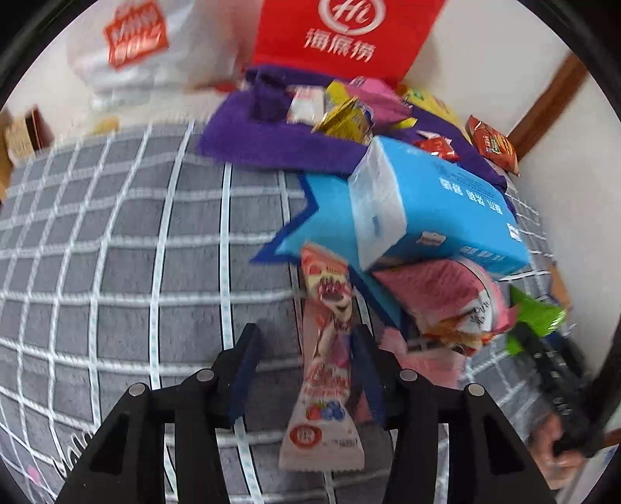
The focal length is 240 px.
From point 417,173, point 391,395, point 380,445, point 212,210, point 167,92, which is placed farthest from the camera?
point 167,92

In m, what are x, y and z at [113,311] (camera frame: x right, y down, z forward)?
(-0.112, 0.025, 0.104)

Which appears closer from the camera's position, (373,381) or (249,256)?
(373,381)

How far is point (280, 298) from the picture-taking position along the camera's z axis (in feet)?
0.441

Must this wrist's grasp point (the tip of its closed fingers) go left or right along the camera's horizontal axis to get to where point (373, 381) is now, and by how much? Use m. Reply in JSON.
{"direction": "right", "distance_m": 0.025}

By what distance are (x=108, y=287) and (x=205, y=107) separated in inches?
8.92

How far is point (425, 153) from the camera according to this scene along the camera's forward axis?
14.5 cm

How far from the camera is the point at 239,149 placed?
157 mm

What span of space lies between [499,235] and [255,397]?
193 millimetres

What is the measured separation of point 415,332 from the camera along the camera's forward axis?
0.145 meters

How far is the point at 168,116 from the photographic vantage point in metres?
0.194

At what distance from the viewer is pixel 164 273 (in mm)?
124

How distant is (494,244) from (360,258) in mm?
101

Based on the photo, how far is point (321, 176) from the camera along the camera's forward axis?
18.7cm

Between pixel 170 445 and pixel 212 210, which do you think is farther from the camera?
pixel 212 210

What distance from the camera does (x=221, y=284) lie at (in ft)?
0.427

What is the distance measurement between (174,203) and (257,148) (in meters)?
0.071

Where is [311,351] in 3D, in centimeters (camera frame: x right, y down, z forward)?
(0.3, 4.1, 11.4)

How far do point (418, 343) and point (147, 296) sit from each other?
0.565ft

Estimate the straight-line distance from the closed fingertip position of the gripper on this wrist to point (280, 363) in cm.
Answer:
2.3

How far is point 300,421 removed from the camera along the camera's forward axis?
3.50 inches

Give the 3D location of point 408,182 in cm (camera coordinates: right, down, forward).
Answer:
(6.0, -5.1, 12.4)

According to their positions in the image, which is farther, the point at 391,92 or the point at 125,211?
the point at 391,92

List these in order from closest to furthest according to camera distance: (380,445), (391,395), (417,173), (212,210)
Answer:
1. (391,395)
2. (380,445)
3. (417,173)
4. (212,210)

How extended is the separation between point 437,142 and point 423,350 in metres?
0.245

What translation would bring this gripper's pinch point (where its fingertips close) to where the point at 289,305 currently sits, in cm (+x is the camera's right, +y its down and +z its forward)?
(-0.9, -1.4, 0.3)

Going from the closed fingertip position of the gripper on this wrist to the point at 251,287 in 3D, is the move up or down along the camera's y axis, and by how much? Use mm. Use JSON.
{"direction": "up", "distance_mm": 25}
